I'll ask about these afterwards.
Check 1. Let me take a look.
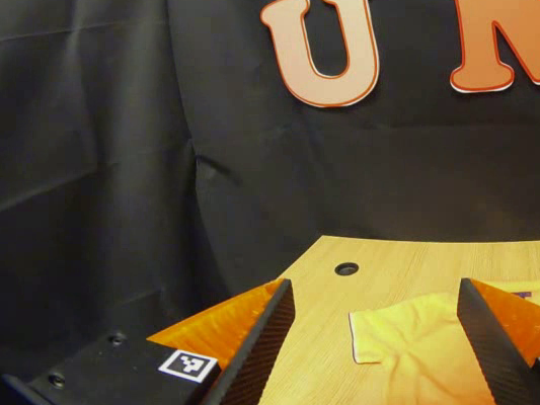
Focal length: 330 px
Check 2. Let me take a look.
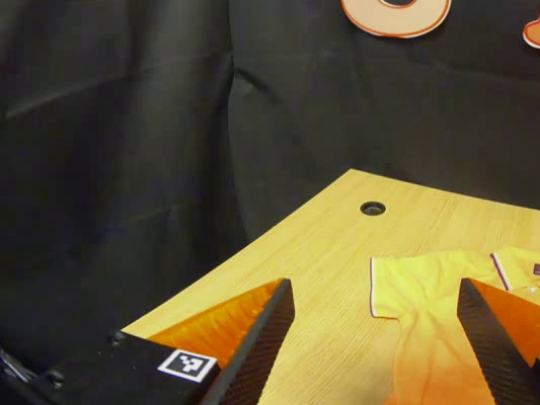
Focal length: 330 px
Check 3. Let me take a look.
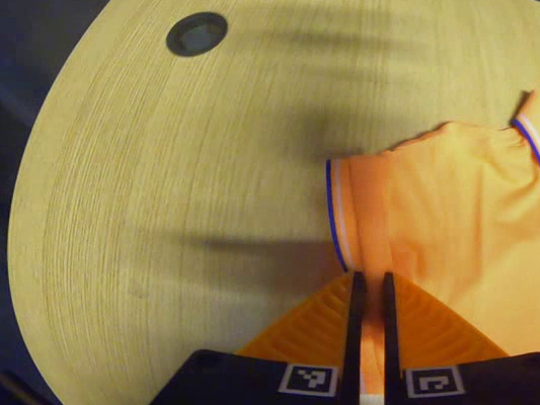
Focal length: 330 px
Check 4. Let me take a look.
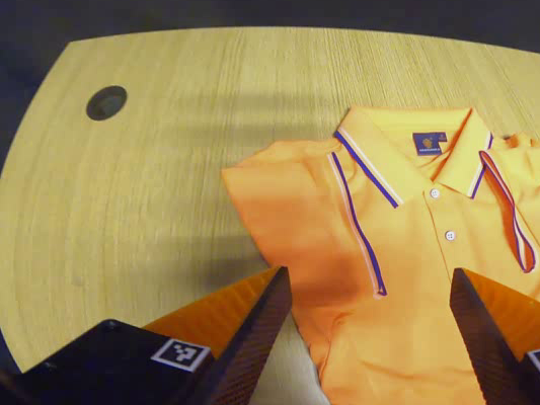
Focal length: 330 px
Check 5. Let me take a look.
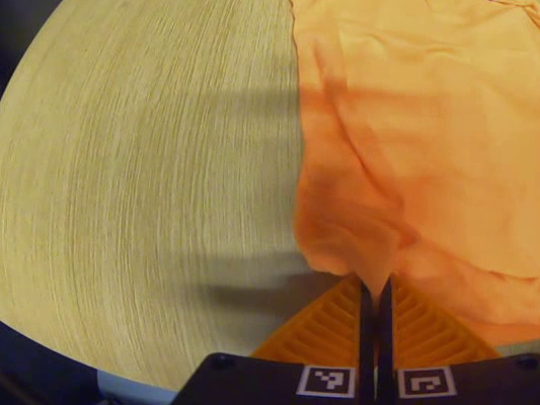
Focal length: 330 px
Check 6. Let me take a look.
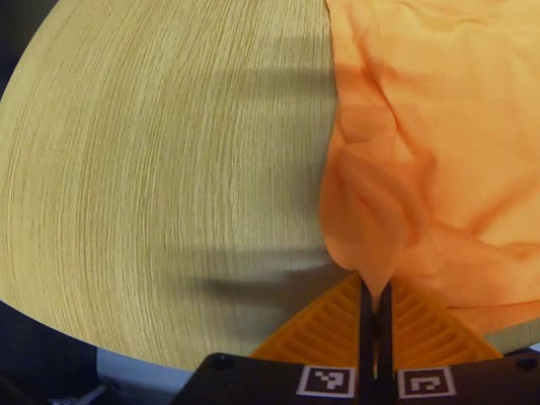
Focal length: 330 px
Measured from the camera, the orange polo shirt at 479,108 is 0.17 m away.
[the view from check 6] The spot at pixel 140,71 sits 0.25 m from the camera.
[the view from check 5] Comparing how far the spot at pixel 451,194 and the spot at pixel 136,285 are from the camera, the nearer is the spot at pixel 451,194.
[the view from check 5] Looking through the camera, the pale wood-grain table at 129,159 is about 0.24 m away.
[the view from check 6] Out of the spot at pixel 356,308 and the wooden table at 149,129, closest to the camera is the spot at pixel 356,308.
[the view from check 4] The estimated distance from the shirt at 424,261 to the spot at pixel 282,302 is 0.18 m.
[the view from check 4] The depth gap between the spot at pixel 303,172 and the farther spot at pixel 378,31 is 0.08 m.
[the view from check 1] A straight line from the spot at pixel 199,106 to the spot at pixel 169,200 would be 0.33 m long.
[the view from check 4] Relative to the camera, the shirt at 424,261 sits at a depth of 0.27 m.
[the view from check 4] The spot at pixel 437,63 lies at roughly 0.38 m from the camera.
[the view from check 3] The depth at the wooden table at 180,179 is 0.23 m.
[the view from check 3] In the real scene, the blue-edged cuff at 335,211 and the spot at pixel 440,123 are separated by 0.12 m, point to point.
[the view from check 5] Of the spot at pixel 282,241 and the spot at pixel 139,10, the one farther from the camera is the spot at pixel 139,10.
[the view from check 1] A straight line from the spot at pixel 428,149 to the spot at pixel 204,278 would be 0.84 m long.
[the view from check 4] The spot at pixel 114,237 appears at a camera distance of 0.31 m.
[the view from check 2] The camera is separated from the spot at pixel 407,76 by 0.61 m.
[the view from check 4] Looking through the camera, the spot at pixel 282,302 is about 0.15 m away.
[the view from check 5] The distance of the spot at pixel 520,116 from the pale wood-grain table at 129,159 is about 0.31 m.
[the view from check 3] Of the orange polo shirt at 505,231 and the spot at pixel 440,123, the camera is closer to the orange polo shirt at 505,231.
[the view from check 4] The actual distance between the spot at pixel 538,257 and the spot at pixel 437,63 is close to 0.34 m.
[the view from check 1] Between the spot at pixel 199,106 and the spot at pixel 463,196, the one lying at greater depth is the spot at pixel 199,106.
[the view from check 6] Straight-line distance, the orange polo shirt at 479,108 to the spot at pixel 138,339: 0.30 m.
